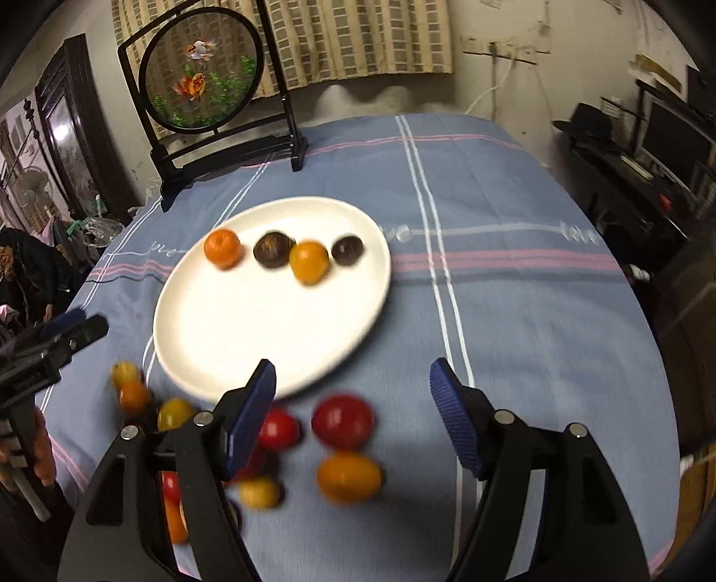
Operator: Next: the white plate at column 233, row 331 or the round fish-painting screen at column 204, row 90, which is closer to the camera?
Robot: The white plate, it seems.
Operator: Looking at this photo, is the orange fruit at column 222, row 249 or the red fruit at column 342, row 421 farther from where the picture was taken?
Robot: The farther one is the orange fruit.
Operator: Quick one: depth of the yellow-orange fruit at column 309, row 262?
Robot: Maybe 25.6 cm.
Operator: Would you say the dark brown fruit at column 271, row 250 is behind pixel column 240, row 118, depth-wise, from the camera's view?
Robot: No.
